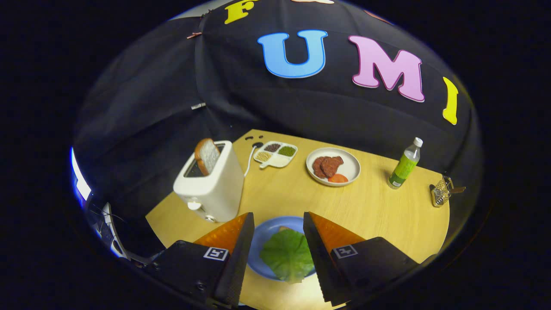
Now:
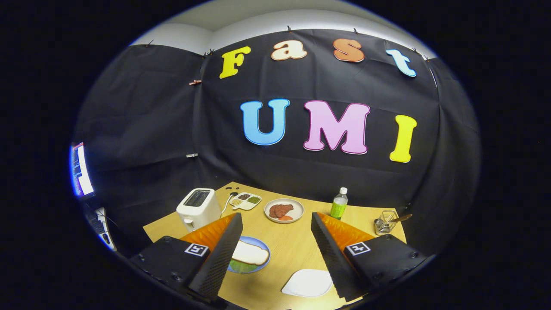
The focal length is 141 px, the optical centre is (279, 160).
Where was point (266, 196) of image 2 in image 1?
[303, 146]
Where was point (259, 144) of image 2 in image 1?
[290, 77]
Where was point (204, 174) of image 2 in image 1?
[216, 125]
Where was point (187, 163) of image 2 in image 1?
[192, 117]
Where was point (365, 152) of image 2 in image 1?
[423, 100]
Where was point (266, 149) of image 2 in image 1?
[299, 86]
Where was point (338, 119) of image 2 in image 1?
[392, 59]
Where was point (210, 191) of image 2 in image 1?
[224, 146]
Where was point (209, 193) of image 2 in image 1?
[223, 150]
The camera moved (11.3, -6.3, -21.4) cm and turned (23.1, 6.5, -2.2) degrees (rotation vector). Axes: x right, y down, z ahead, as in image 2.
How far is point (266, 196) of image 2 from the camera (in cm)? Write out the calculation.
Match in image 1: (303, 146)
Lens distortion: too large to triangulate
Depth by eye ≈ 82.7 cm
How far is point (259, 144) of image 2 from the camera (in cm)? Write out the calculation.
Match in image 1: (290, 77)
Lens distortion: too large to triangulate
Depth by eye ≈ 86.8 cm
